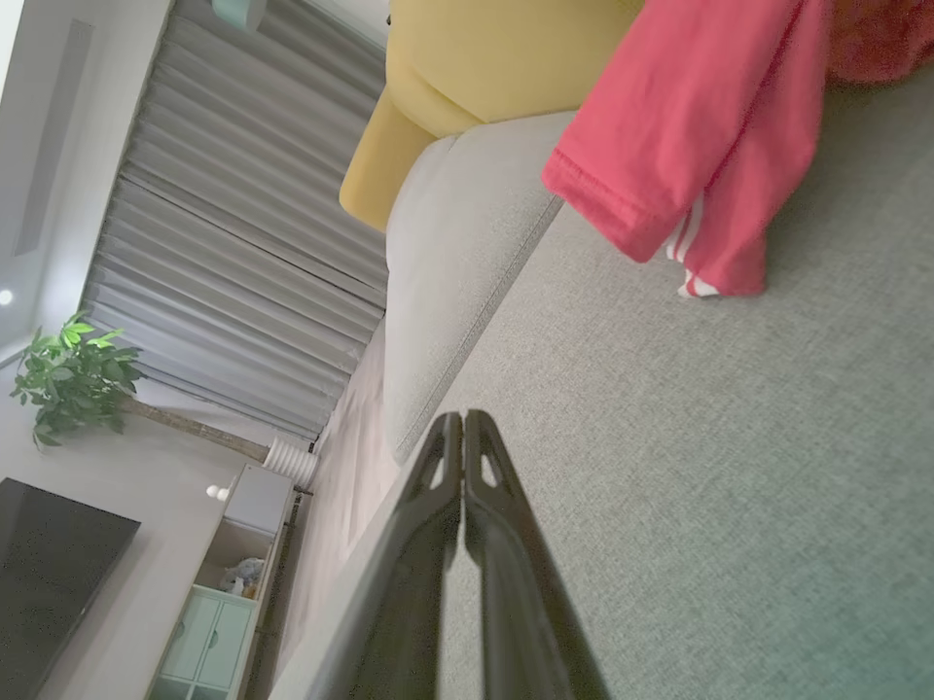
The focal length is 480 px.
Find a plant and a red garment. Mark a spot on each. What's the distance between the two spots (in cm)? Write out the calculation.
Plant: at (80, 372), depth ≈ 292.7 cm
Red garment: at (680, 158), depth ≈ 16.9 cm
Gap in the image plane ≈ 243.2 cm
Depth gap = 292.7 − 16.9 = 275.8 cm
Total distance = √(gap in the image plane² + depth gap²) = √(243.2² + 275.8²) = 367.7 cm
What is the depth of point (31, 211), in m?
2.963
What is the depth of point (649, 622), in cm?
15.7
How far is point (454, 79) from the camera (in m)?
1.122
